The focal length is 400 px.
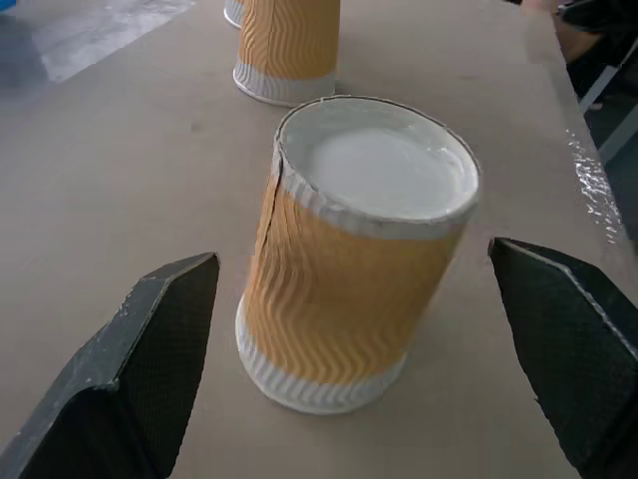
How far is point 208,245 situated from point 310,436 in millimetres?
88

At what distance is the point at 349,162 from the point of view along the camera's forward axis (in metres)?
0.10

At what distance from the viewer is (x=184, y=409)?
78 millimetres

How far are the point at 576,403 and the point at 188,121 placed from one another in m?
0.23

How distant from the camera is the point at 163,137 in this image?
0.714 ft

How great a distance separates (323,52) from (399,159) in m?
0.18

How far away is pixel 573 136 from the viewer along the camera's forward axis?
29.2 centimetres

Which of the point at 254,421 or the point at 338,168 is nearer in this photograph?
the point at 338,168

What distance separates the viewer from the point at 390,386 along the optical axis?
137mm

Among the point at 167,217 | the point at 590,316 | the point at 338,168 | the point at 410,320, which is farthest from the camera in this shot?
the point at 167,217

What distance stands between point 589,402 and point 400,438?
74 mm

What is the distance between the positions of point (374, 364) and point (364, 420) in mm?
19

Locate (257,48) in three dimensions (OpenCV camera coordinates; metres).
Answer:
(-0.038, -0.122, 0.245)

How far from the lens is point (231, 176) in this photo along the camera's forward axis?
0.667 ft

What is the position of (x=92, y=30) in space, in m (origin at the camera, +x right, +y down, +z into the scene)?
(-0.172, -0.162, 0.296)

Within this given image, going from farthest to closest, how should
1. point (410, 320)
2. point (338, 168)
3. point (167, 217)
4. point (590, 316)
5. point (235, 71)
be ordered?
1. point (235, 71)
2. point (167, 217)
3. point (410, 320)
4. point (338, 168)
5. point (590, 316)

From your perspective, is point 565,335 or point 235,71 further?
point 235,71

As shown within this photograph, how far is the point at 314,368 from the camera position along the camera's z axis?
125 mm

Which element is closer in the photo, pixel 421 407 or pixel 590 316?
pixel 590 316

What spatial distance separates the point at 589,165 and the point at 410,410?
9.19 inches

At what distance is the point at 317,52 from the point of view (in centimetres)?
24.9

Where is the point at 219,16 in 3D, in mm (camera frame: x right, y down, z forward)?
(-87, -201, 347)

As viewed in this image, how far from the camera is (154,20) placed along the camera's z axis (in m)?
0.32
